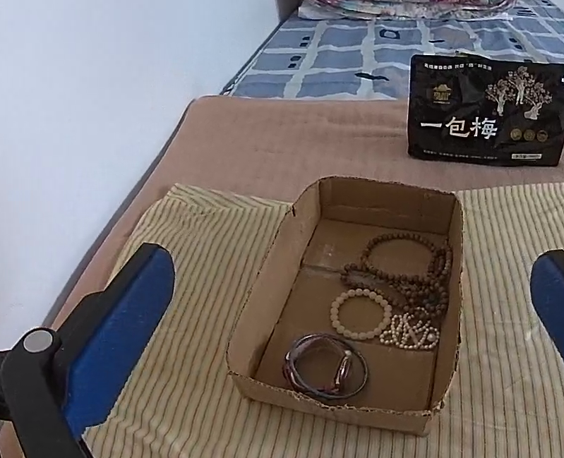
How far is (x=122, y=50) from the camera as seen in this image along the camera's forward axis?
21.71 inches

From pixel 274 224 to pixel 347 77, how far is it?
0.481 m

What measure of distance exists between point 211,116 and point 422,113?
0.369m

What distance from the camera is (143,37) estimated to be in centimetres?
59.7

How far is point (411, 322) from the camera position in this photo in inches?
15.80

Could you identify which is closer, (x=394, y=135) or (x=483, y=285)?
(x=483, y=285)

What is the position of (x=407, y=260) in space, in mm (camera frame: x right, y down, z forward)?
(132, 37, 455)

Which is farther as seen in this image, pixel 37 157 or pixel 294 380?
pixel 37 157

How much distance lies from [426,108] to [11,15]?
0.537m

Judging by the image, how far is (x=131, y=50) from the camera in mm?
574

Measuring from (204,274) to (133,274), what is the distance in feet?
1.238

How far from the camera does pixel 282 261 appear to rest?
0.437m

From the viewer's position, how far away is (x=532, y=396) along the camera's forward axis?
31.9 centimetres

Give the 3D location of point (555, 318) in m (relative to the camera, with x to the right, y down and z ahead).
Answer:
(0.068, 0.027, 0.096)

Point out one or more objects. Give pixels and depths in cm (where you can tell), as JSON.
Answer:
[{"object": "brown bead strand", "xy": [407, 261]}, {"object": "dark metal bangle", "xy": [324, 367]}, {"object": "shallow cardboard box", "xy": [270, 303], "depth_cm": 41.2}, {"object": "pale bead bracelet", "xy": [361, 315]}, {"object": "black bag", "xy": [488, 120], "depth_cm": 54.4}]

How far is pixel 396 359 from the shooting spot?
375mm

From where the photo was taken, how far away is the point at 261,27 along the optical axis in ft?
3.663

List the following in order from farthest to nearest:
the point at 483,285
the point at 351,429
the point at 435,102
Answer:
the point at 435,102 → the point at 483,285 → the point at 351,429
